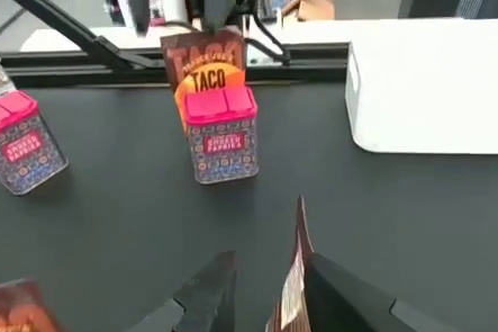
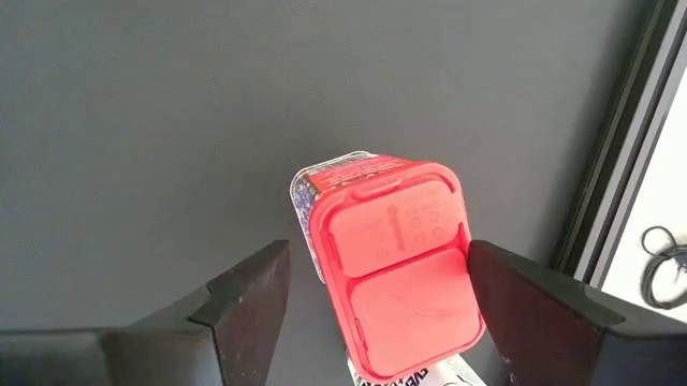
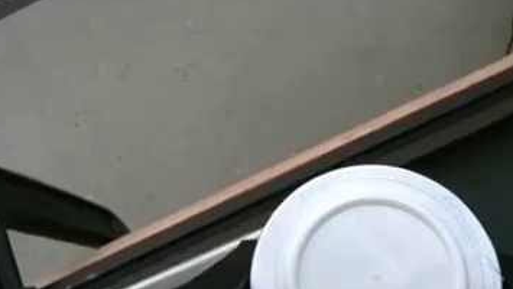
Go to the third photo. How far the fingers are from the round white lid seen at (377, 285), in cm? 2.6 centimetres
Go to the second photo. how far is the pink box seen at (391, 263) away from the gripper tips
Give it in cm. 0.6 centimetres
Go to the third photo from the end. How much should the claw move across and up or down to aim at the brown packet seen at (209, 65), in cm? left: 3.7 centimetres, then up: 5.6 centimetres
